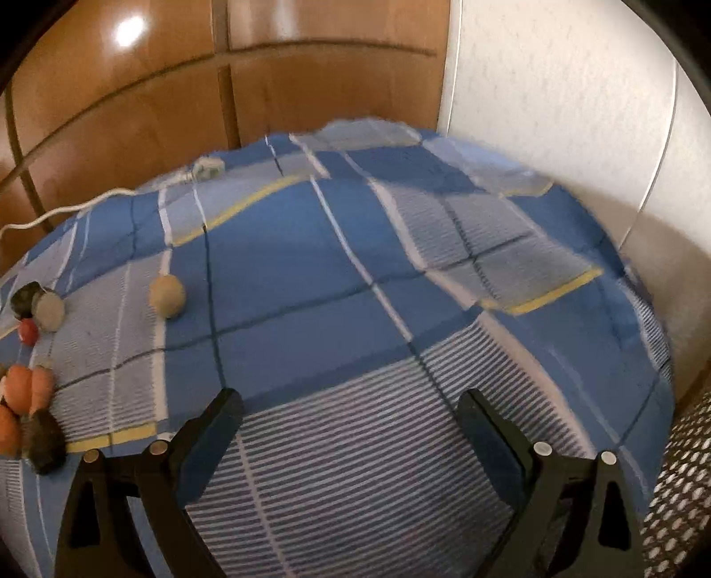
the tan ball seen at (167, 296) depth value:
14 centimetres.
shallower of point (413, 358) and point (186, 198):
Point (413, 358).
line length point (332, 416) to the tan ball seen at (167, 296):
12 centimetres.
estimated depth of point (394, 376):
13 centimetres.
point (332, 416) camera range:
11 centimetres.
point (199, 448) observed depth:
7 centimetres.
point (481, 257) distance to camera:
17 centimetres.
